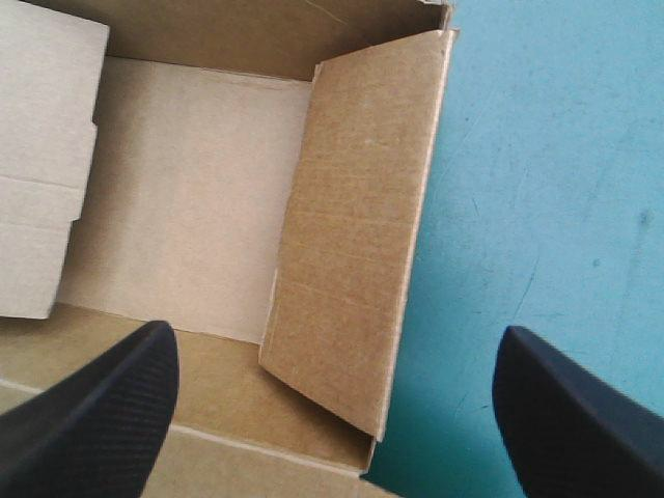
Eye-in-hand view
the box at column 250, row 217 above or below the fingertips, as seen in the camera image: above
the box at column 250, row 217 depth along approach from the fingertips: 0.213 m
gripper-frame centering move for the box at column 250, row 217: left: 0.054 m and down: 0.041 m
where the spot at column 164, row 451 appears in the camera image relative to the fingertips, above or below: below
